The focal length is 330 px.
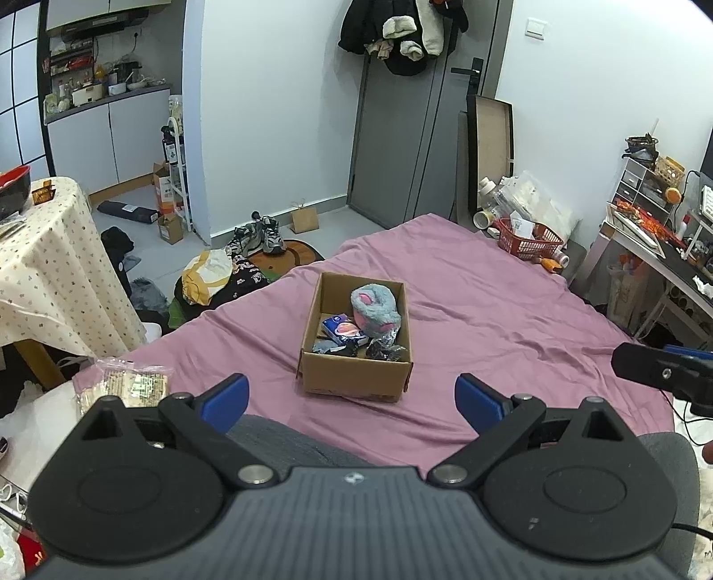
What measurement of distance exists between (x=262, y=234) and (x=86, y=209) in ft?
3.392

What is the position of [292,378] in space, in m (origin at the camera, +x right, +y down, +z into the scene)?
(-0.097, 0.129, 0.510)

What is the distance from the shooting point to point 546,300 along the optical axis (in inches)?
28.10

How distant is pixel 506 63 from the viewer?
0.969 metres

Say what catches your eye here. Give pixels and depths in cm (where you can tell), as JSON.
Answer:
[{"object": "dotted cloth", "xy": [45, 268]}, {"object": "purple bedspread", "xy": [490, 321], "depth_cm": 62.6}, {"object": "blue packet", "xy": [341, 328], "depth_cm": 55.4}, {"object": "brown cardboard box", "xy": [354, 377], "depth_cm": 45.1}, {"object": "grey-and-pink plush slipper", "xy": [377, 310], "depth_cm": 52.8}, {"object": "snack bag", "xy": [125, 386], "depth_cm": 40.2}]

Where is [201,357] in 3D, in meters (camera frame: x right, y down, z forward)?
(-0.253, 0.100, 0.508)

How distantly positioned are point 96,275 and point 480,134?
1.146 meters

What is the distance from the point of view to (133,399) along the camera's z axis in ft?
1.304

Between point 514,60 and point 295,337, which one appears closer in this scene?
point 295,337

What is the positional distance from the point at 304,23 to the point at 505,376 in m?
1.556

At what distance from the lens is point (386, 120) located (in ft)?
5.069

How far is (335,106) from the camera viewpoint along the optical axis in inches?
59.92

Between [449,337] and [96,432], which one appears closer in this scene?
[96,432]

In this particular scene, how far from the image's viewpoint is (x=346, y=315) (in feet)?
2.044

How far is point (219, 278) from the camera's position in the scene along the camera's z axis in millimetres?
1139

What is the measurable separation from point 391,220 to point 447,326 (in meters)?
1.296

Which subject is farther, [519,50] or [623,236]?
[519,50]

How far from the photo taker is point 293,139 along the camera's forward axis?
1.483 metres
